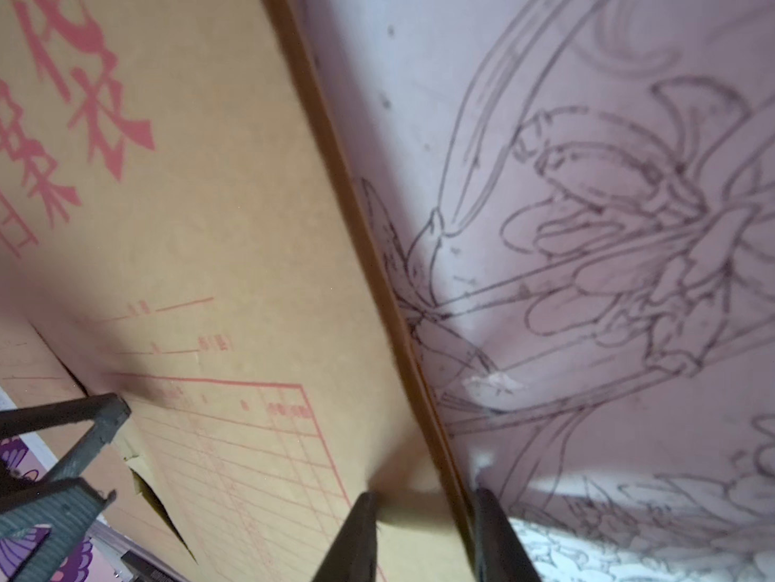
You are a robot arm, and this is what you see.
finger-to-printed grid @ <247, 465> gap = 8.1 cm
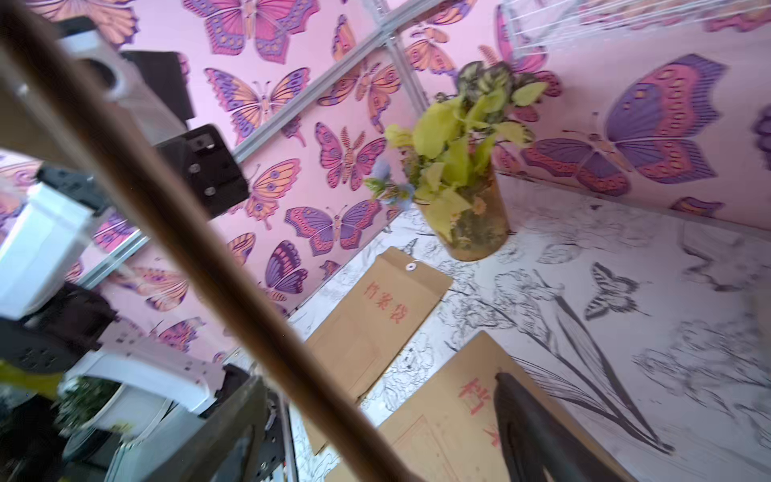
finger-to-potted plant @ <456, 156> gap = 43.1 cm
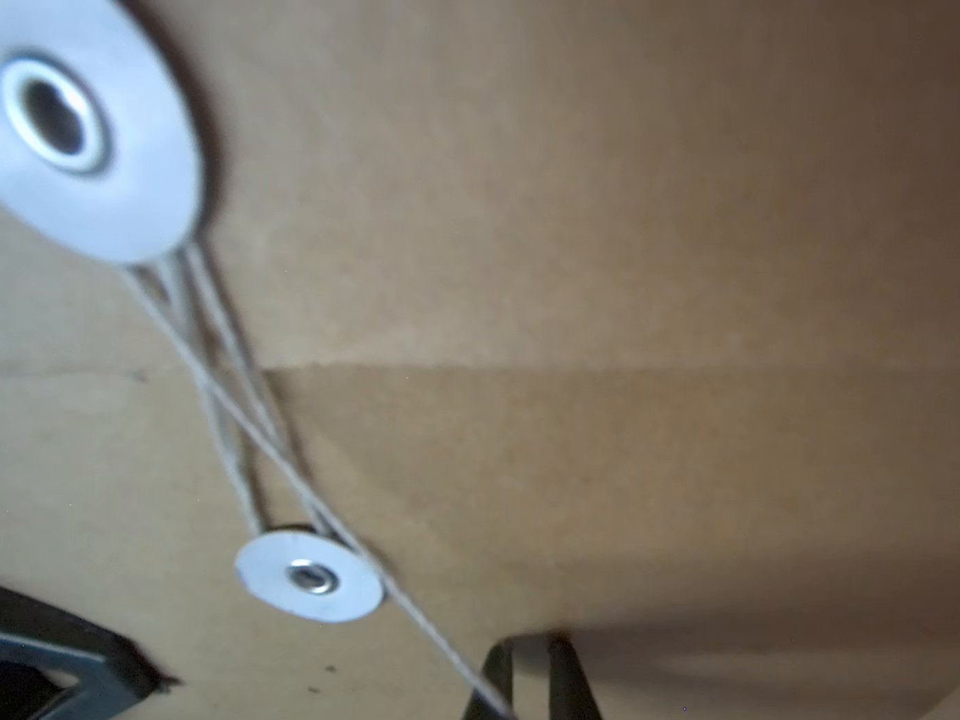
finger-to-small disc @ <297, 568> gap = 4.9 cm
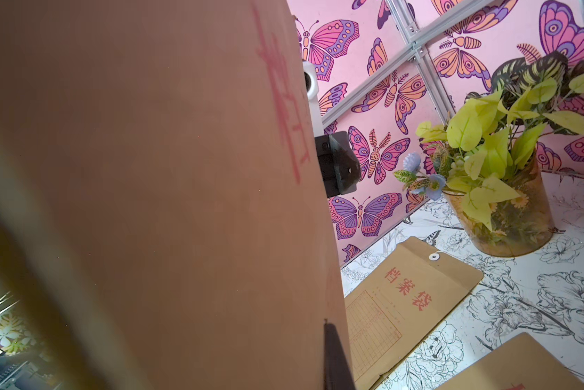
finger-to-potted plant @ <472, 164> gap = 34.6 cm
